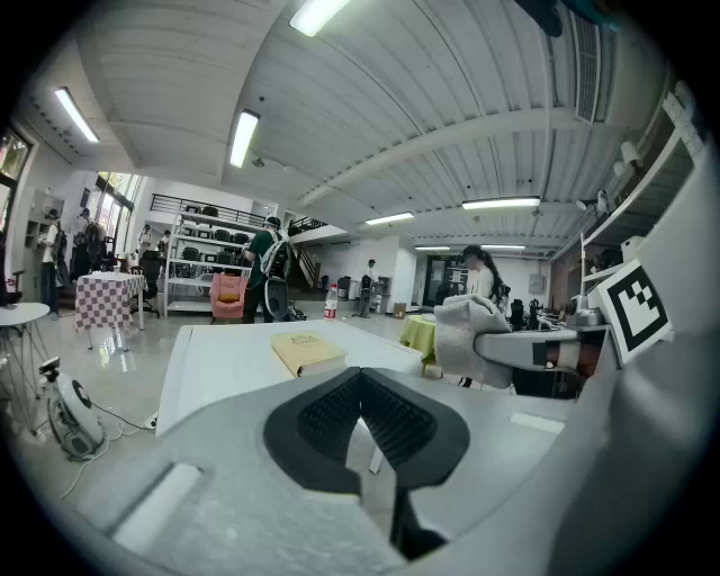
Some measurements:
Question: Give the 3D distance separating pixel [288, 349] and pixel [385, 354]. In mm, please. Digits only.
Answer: 362

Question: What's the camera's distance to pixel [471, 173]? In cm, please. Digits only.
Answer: 223.3

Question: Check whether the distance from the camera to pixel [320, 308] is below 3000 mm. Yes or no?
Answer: no

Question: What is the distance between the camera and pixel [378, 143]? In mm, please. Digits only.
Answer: 2041

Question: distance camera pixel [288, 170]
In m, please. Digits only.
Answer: 2.496

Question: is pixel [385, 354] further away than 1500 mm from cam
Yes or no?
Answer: no

